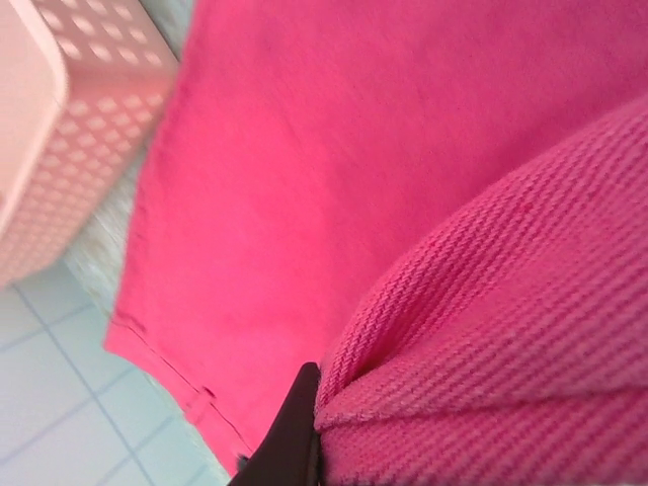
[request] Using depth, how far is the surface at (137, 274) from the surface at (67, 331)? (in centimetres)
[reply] 15.1
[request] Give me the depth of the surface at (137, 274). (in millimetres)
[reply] 329
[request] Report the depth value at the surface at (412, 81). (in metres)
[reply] 0.181
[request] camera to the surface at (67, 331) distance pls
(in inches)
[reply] 16.1
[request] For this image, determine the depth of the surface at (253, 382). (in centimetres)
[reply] 30.9
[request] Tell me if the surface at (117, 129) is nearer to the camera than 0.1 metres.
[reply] no
